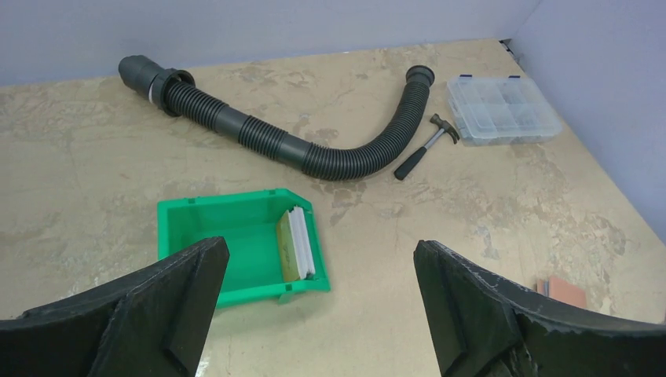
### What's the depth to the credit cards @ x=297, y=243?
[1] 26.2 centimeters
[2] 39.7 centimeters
[2] 39.7 centimeters

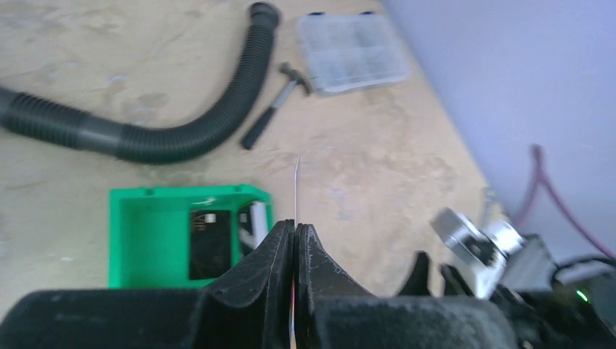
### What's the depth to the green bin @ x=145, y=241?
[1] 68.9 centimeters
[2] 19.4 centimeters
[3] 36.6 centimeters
[3] 36.6 centimeters

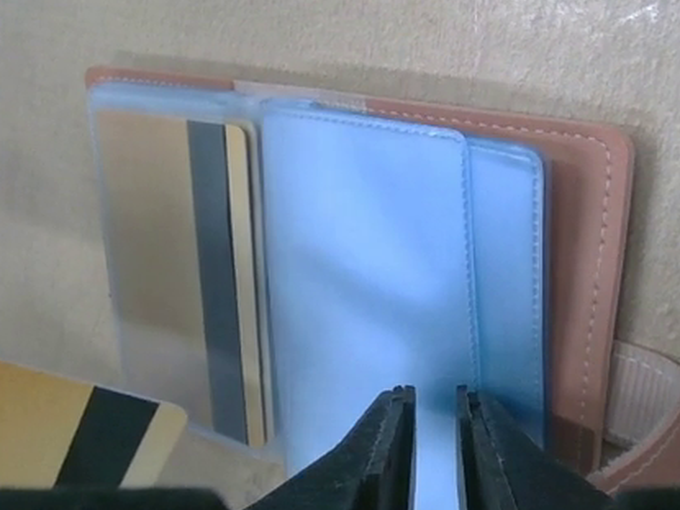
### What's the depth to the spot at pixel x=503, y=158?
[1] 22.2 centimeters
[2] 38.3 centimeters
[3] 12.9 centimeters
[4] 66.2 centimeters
[3] 12.9 centimeters

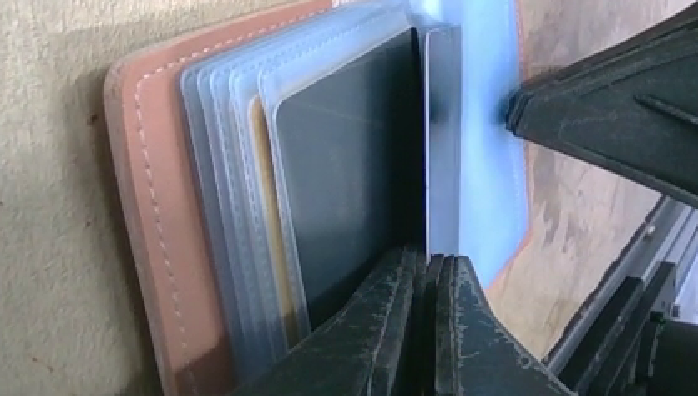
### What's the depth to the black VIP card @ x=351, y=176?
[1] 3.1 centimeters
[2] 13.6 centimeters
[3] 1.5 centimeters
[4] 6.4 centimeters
[2] 13.6 centimeters

